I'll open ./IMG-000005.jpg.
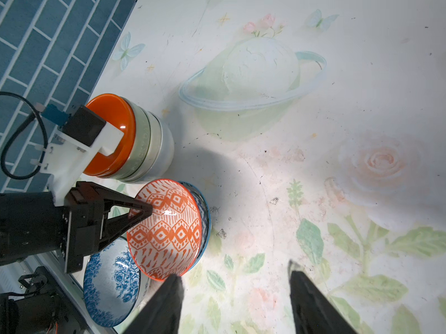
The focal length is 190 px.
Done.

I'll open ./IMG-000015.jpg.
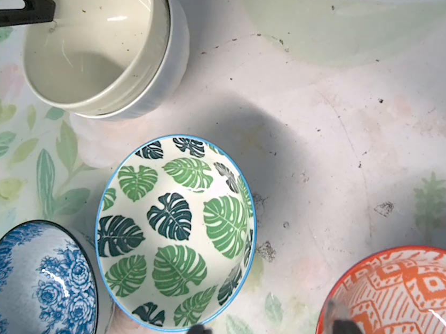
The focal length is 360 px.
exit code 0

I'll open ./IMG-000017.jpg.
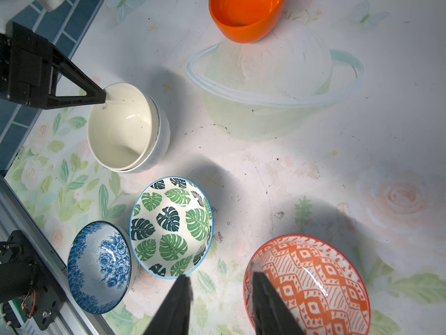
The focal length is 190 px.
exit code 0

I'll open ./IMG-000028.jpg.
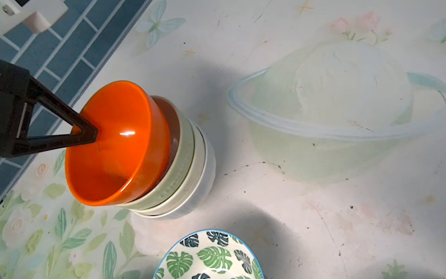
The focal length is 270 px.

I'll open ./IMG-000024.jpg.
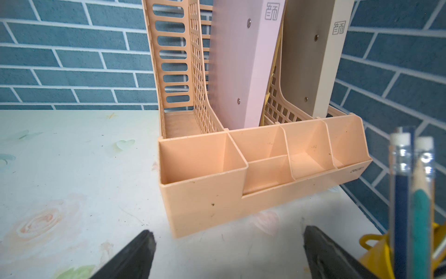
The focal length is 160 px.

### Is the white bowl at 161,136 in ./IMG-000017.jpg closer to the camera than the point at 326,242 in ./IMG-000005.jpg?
No

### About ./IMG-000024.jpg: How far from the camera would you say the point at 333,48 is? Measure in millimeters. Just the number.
214

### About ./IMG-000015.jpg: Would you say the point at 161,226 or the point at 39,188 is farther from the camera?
point at 39,188

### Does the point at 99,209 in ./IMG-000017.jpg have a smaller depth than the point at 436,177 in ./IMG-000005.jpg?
No

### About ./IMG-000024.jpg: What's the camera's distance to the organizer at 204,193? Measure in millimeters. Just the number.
151

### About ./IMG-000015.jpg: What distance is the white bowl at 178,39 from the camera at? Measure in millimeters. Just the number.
263

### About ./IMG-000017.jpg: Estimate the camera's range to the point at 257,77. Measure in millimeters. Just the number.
307

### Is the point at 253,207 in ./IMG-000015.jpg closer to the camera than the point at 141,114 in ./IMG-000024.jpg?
Yes

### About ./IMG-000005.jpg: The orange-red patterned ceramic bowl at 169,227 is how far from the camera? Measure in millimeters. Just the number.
267

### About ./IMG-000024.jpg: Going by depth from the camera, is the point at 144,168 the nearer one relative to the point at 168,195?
No

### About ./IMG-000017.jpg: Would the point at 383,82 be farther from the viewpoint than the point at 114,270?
No

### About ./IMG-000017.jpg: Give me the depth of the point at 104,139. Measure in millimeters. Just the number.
284

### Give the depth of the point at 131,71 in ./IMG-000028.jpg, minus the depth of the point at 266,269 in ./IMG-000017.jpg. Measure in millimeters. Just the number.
295

